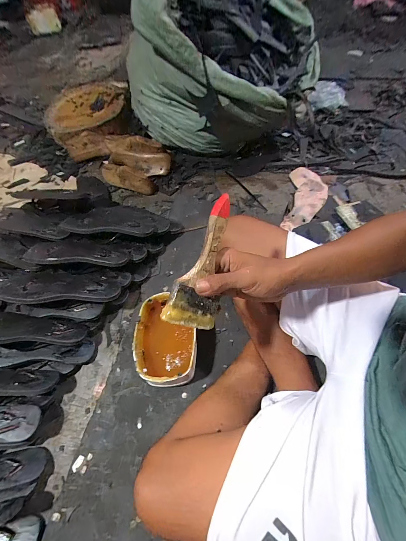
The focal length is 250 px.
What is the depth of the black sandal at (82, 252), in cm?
64.8
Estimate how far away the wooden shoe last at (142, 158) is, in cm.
92.6
